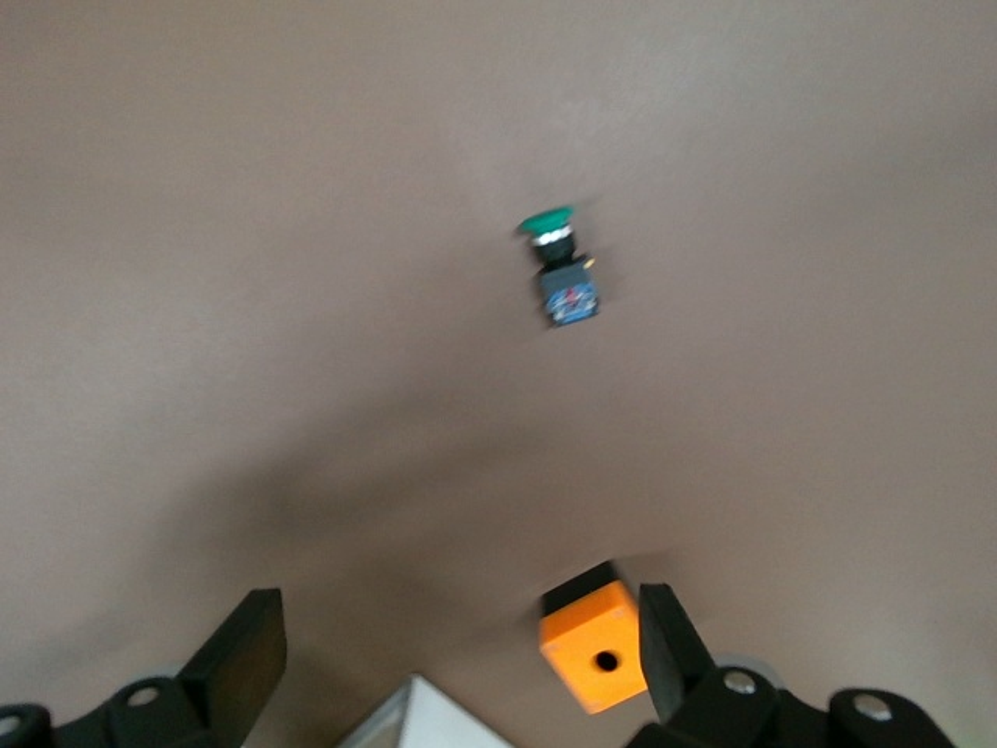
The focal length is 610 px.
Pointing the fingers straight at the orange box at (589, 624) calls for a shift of 80 mm right and 163 mm down.
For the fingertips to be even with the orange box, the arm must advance 279 mm.
